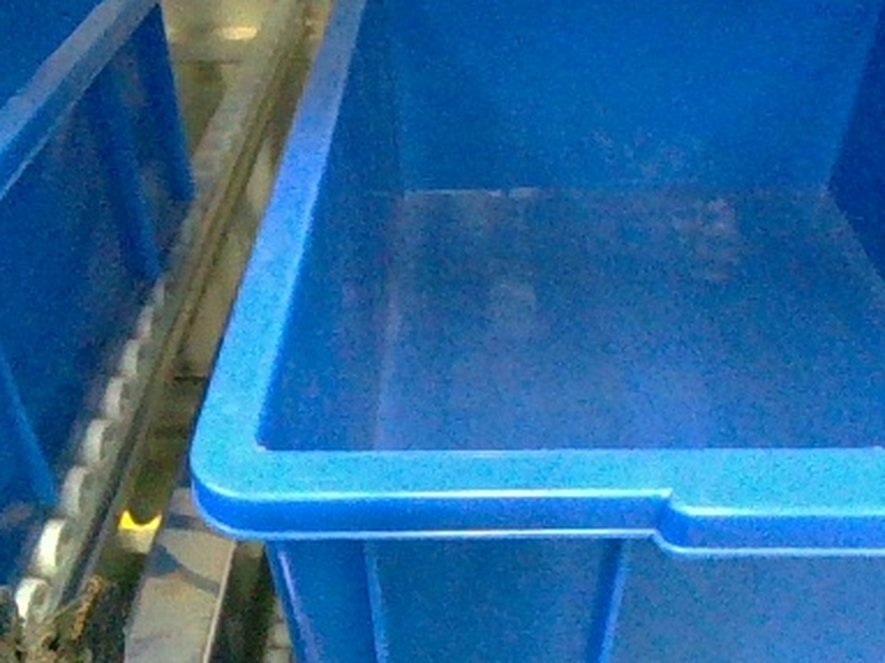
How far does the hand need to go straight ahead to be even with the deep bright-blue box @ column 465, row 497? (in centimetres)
10.7 cm.
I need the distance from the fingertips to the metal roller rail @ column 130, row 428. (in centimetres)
43.2 cm.
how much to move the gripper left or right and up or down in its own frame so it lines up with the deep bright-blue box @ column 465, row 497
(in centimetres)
Left 0.2 cm / down 5.9 cm.
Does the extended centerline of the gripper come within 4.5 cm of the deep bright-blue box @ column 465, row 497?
No.
